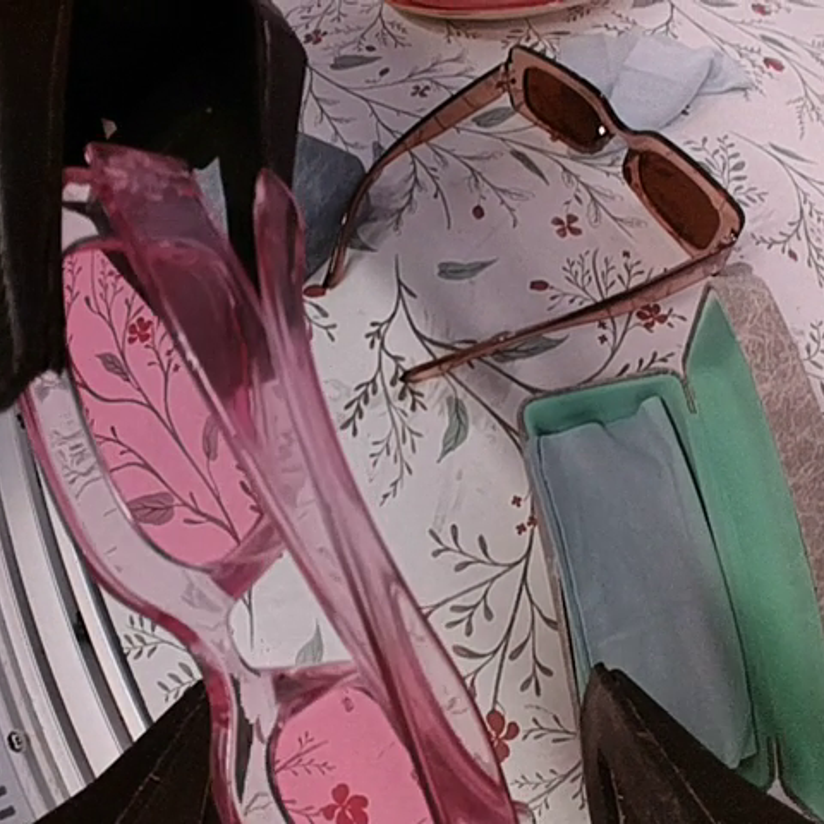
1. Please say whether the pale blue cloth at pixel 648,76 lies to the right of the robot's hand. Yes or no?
Yes.
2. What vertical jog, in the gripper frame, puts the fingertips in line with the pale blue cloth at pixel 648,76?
Up 13.7 cm.
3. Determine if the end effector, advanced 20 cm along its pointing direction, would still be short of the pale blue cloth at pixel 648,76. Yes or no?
Yes.
